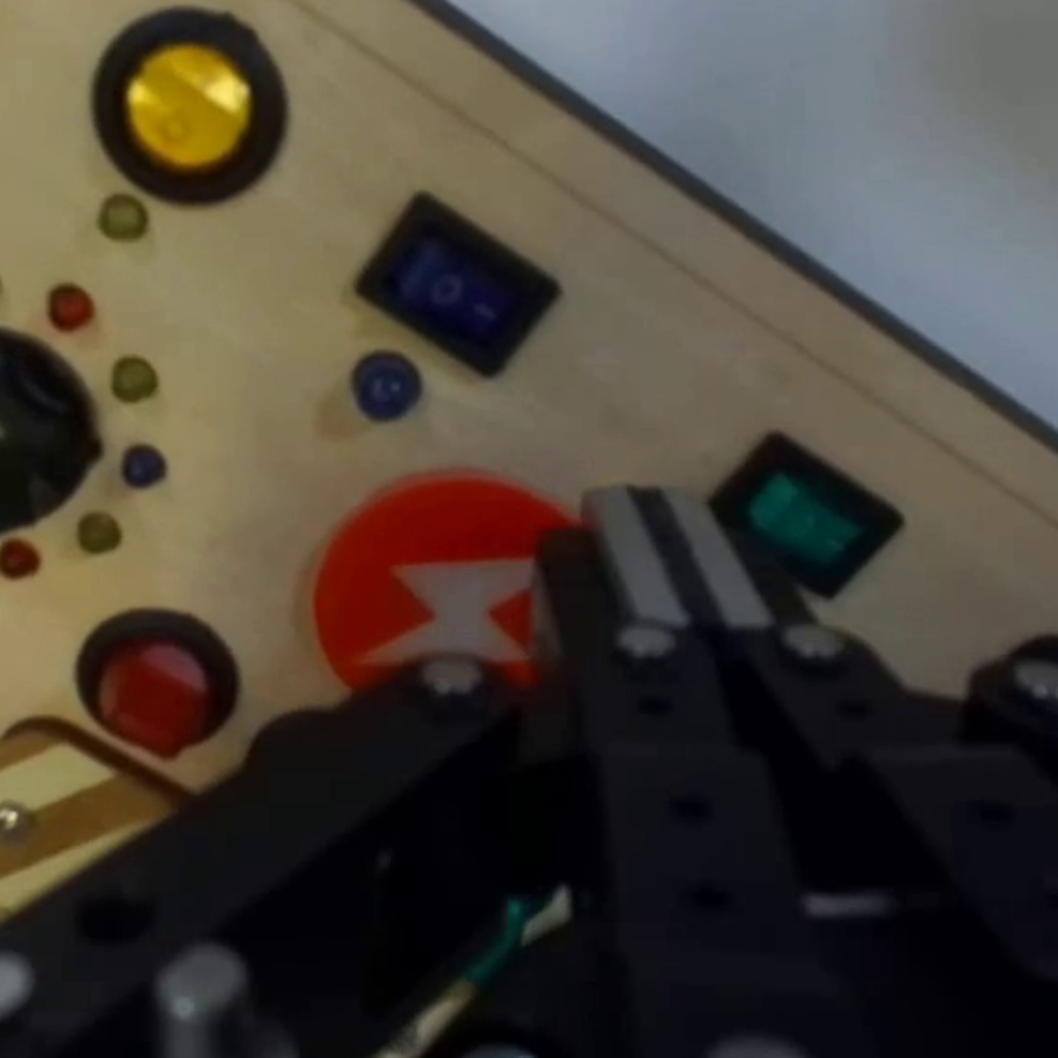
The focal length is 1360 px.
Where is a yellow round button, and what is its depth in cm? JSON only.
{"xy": [188, 106], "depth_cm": 15.6}
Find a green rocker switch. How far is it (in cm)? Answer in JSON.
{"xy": [804, 515], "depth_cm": 17.0}
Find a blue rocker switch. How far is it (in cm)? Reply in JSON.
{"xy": [462, 287], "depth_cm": 16.4}
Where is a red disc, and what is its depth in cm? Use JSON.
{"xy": [408, 560], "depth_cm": 17.7}
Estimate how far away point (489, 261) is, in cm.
16.2
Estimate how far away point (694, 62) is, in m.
0.178
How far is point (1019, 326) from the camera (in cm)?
18.9
